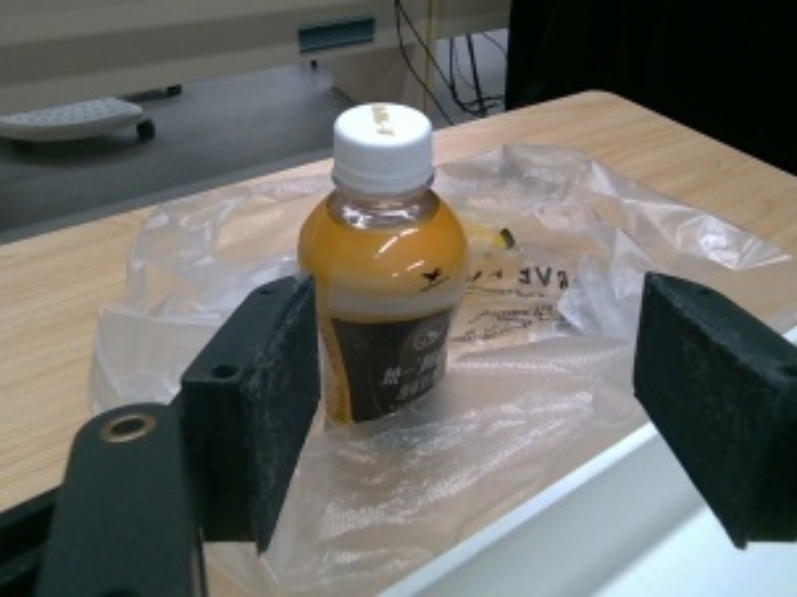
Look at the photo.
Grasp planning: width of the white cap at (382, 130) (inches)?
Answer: 1.1
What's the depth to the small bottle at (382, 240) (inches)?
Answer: 6.9
